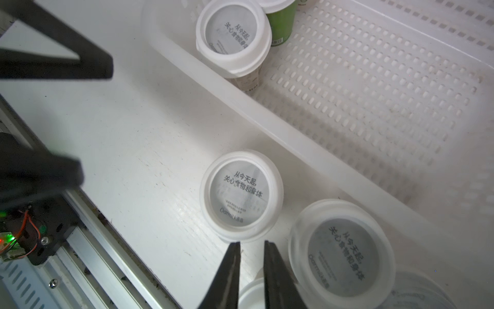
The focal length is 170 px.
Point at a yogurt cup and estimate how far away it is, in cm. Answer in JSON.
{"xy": [234, 36], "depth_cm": 16.6}
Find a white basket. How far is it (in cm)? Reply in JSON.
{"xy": [374, 94], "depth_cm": 21.7}
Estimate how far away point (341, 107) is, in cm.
21.8
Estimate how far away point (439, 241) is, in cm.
9.2
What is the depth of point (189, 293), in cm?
20.3
